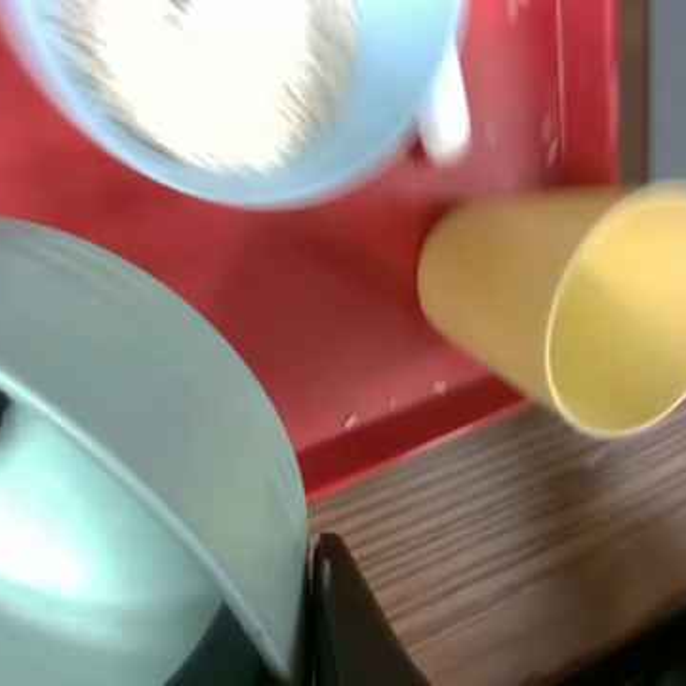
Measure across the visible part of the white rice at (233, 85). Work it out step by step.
Real size ≈ 7.5 cm
Opposite edges: (86, 85), (347, 85)
Size in the image = 347 - 86 = 261 px
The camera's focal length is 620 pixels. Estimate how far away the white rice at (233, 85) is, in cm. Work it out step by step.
Distance from the camera = focal length * real size / size in the image = 620 * 7.5 / 261 = 17.8 cm
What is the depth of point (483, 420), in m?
0.259
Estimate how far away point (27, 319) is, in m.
0.058
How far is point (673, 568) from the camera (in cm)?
38.4
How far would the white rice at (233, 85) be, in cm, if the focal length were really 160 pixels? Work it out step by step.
Distance from the camera = focal length * real size / size in the image = 160 * 7.5 / 261 = 4.6 cm
